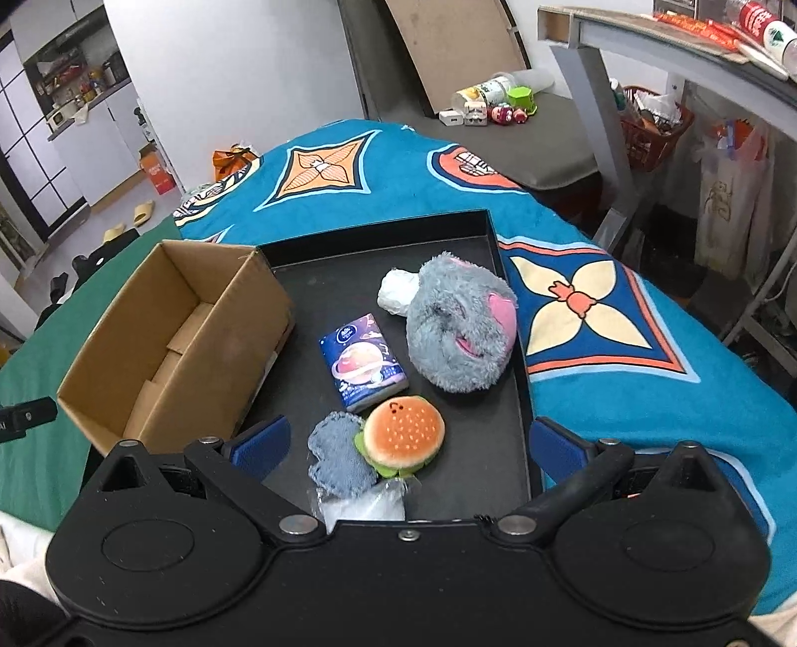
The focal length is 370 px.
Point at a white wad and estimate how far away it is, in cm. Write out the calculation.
Location: (396, 294)
Edges: (391, 314), (404, 270)
Apparent size = sqrt((404 - 391)^2 + (314 - 270)^2) = 46 px
True size ≈ 4.0 cm
Depth = focal length * true size / apparent size = 370 * 4.0 / 46 = 32.2 cm
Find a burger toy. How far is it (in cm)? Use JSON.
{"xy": [404, 436], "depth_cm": 23.2}
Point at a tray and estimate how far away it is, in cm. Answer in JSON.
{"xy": [379, 230], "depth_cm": 36.3}
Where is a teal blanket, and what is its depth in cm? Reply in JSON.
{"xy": [599, 286], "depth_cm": 31.0}
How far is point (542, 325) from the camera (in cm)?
30.1
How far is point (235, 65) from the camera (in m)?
1.086
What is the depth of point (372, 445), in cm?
22.8
